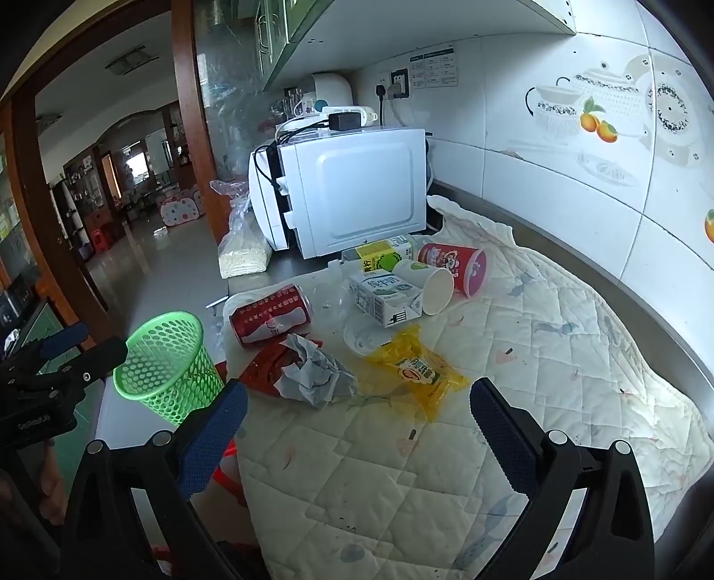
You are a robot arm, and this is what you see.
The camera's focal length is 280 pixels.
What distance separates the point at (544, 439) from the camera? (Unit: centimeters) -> ~6.1 centimeters
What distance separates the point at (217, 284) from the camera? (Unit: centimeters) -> ~195.6 centimeters
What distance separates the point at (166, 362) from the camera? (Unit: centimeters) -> ~62.3 centimeters
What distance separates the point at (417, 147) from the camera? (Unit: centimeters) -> ~48.7 centimeters
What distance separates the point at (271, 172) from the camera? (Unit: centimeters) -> ~50.0 centimeters
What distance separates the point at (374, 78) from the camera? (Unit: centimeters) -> ~63.8 centimeters
